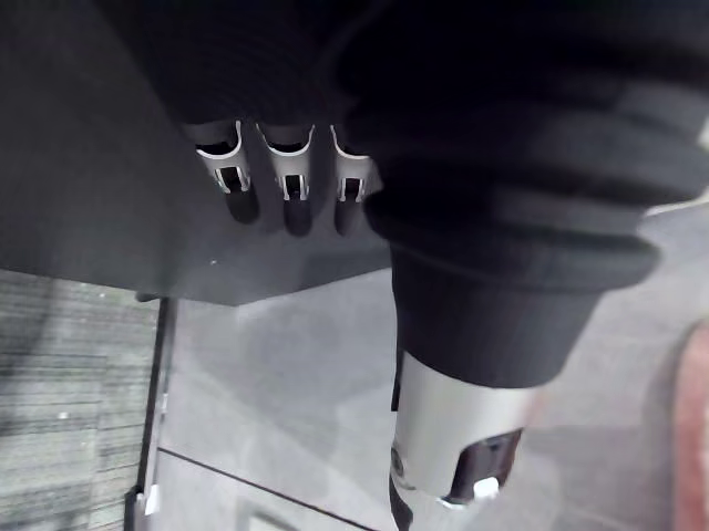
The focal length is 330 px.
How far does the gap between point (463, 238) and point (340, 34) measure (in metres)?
0.04

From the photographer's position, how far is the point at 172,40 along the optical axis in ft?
0.18

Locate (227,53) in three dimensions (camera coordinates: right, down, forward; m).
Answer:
(-0.023, -0.039, 0.057)

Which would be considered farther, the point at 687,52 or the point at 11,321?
the point at 11,321

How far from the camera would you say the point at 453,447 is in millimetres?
87

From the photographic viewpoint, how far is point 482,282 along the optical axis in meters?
0.06

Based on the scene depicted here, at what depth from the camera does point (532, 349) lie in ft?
0.22

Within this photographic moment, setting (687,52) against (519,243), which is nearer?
(687,52)

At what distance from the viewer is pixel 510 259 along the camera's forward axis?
5.7 centimetres

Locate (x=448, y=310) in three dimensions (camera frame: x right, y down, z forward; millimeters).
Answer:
(18, 7, 69)

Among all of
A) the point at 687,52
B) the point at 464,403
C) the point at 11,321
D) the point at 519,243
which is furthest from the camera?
the point at 11,321

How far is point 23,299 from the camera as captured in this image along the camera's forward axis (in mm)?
487

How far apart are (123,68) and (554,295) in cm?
13.5

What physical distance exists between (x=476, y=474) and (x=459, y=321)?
0.161 ft

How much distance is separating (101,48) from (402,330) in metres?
0.12

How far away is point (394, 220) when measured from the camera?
68 mm

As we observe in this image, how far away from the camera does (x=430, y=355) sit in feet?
0.25

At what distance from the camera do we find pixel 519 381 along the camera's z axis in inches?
2.81

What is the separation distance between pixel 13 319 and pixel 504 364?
2.204ft

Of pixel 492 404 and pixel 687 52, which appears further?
pixel 492 404

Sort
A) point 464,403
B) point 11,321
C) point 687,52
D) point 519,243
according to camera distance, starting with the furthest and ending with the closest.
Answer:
1. point 11,321
2. point 464,403
3. point 519,243
4. point 687,52

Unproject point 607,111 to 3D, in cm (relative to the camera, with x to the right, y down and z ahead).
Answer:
(3.3, -2.3, 4.5)

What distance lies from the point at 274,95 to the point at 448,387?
7.4cm
